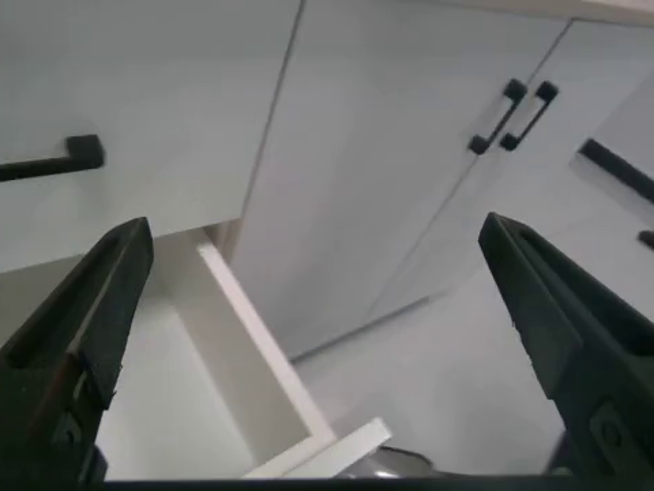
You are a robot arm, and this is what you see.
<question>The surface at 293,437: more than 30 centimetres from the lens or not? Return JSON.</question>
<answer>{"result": true}</answer>
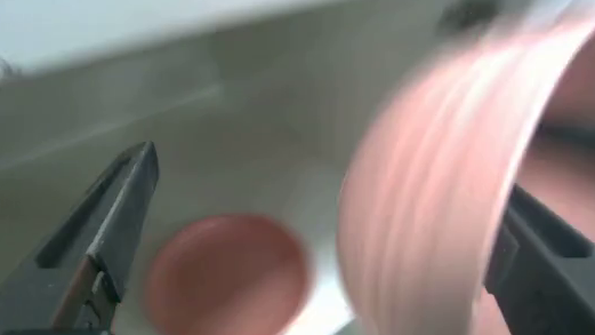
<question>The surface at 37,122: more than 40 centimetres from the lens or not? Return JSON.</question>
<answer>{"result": true}</answer>
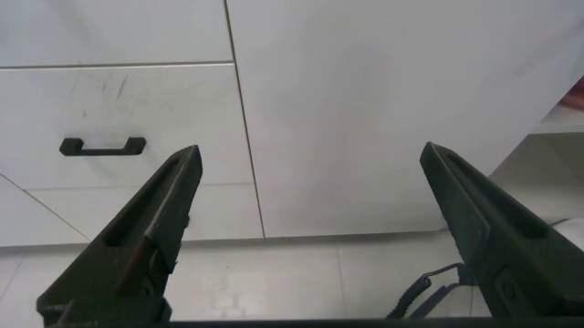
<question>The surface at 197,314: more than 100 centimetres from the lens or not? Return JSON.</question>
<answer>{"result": false}</answer>
